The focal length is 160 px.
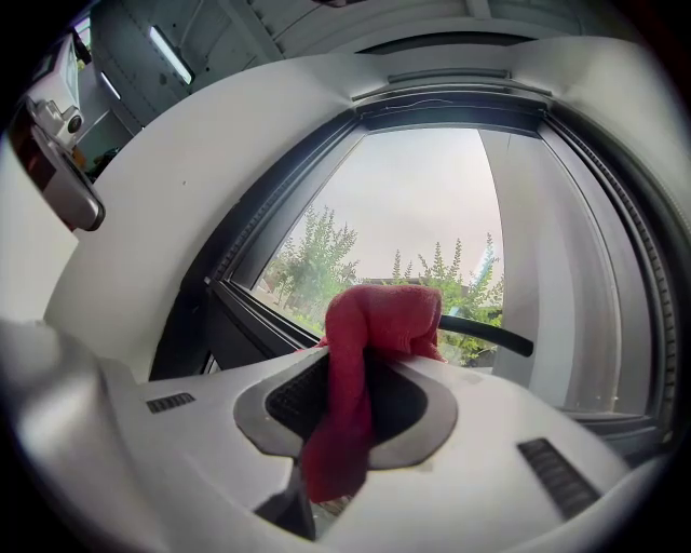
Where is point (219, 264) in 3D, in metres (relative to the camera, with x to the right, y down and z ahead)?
(-0.237, -0.013, 0.255)

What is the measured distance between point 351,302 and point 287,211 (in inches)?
13.25

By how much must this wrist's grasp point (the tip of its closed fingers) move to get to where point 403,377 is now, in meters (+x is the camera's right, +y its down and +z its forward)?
(0.032, -0.004, -0.041)

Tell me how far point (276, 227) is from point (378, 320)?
33.2cm

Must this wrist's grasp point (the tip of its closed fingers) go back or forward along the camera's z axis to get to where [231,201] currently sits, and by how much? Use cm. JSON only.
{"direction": "forward", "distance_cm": 17.4}

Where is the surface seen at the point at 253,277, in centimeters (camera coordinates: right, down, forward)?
(-20.4, 1.3, 32.1)

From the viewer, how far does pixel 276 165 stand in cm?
34.0

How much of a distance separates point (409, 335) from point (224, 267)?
32.2 centimetres

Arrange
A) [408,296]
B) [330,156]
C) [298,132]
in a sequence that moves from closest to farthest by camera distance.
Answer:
[408,296] < [298,132] < [330,156]

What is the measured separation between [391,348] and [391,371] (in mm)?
21

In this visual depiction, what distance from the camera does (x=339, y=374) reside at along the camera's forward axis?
0.086 meters

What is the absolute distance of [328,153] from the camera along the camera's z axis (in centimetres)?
41.9

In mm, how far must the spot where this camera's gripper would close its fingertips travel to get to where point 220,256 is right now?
300

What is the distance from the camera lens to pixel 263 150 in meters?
0.303

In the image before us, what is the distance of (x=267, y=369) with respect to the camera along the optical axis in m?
0.063

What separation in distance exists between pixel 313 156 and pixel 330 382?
0.481 m

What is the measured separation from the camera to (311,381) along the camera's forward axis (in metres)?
0.074

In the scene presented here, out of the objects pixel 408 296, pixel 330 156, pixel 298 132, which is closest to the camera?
pixel 408 296

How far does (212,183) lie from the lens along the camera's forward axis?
0.236m

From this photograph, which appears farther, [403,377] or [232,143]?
[232,143]

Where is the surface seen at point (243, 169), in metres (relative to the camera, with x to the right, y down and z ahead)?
(-0.225, -0.219, 0.280)

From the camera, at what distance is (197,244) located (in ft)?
0.791

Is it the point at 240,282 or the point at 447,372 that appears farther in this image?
the point at 240,282

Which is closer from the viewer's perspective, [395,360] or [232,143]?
[395,360]

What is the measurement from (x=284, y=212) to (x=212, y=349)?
0.307m

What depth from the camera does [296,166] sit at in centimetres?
34.8

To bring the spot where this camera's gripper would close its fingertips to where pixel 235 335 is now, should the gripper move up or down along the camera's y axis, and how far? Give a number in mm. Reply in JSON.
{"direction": "down", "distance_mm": 28}
